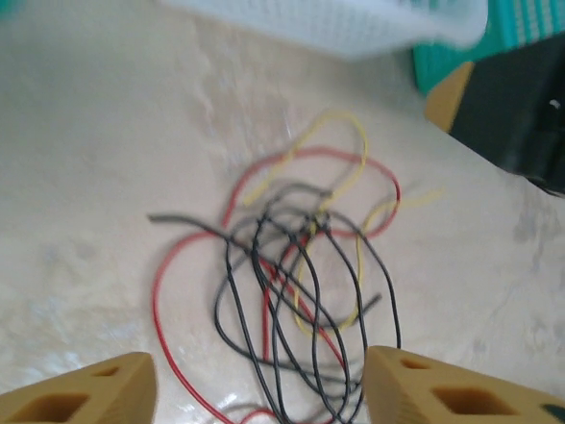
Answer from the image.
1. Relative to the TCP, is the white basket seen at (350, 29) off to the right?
Yes.
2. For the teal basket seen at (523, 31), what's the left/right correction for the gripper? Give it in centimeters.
Right by 21.0 cm.
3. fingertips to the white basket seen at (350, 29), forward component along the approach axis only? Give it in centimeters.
24.5 cm.
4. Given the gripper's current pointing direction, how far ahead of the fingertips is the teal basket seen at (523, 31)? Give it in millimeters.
264 mm.
